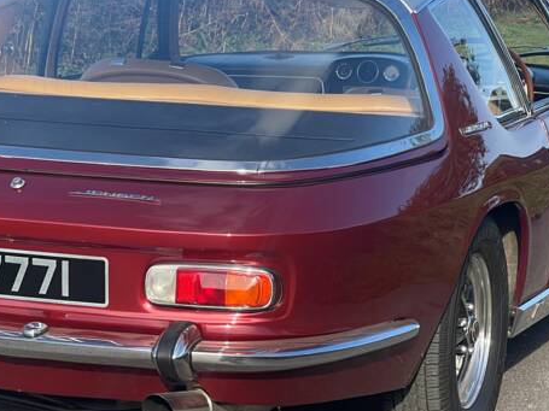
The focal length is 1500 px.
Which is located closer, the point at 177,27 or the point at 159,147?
the point at 159,147

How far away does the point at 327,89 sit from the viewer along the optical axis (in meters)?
4.82

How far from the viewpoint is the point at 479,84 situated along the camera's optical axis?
5.19 m

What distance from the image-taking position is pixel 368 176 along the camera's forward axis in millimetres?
4310

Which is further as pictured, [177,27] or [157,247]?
[177,27]

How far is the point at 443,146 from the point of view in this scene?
467cm

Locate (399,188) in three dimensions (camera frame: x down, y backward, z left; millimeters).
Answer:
(-49, -4372, -364)

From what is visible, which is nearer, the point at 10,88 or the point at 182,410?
the point at 182,410

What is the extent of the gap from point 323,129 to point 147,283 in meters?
0.77

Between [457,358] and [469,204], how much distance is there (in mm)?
596

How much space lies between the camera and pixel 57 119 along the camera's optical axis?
4583 mm

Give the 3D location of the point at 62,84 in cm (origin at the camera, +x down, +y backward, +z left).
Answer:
(-39, -487, 69)

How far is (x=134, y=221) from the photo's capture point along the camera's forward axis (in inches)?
161

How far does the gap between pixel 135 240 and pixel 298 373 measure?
1.93ft

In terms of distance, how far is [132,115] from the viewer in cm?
458

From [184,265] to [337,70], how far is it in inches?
44.7

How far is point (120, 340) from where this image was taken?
408cm

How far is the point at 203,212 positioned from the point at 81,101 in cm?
84

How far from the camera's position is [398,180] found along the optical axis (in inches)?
173

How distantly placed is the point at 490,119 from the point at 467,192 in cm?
48

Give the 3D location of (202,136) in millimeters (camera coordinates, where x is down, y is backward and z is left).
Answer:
(-202, -4402, 213)
